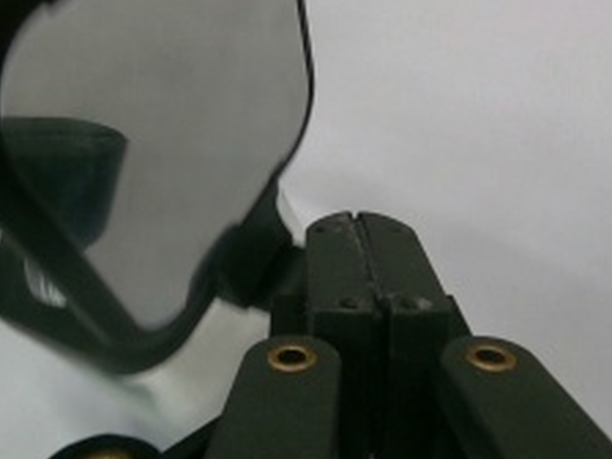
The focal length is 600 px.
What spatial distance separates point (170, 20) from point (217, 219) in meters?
0.042

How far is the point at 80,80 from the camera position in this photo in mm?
78

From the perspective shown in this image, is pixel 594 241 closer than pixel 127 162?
No

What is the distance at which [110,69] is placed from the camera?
8.2 centimetres

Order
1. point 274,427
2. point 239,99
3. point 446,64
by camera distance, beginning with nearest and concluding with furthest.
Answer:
point 274,427 → point 239,99 → point 446,64

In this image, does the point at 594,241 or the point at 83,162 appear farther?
the point at 594,241

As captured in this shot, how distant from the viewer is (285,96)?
13.1cm

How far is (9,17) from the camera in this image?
2.60 inches

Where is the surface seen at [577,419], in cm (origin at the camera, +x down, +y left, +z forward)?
(2.0, -2.8, 6.1)

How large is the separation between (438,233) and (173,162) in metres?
0.144

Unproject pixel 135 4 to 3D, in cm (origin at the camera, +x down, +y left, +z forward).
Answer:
(-3.1, 2.4, 8.3)

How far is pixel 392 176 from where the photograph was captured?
25.3cm

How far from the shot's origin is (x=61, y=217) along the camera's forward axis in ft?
0.265

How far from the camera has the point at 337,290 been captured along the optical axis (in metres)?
0.087

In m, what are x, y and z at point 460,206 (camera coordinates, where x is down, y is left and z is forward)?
(-0.009, -0.060, 0.230)

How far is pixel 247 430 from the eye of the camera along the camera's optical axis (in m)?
0.060

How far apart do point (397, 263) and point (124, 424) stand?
161 mm

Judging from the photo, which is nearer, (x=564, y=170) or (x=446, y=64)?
(x=564, y=170)

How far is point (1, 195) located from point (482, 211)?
0.184m

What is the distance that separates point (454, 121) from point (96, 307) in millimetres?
203

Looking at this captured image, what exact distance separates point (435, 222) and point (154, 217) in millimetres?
149

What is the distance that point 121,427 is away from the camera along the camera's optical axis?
21.7 cm

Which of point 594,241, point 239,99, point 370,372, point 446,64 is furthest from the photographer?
point 446,64
